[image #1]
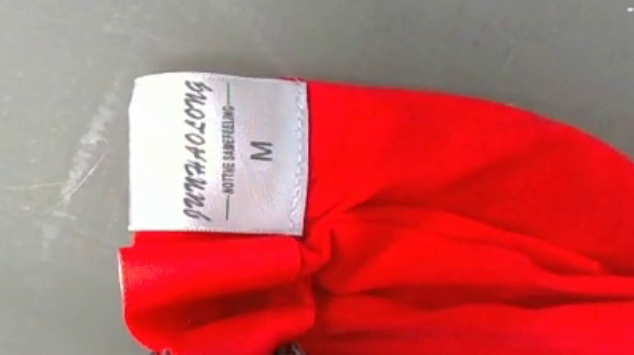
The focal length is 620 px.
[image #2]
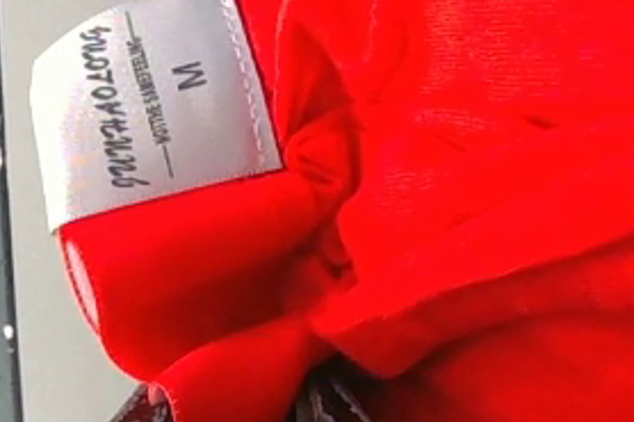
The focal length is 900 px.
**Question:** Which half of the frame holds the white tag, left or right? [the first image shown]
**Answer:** left

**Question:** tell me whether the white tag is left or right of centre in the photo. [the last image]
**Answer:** left

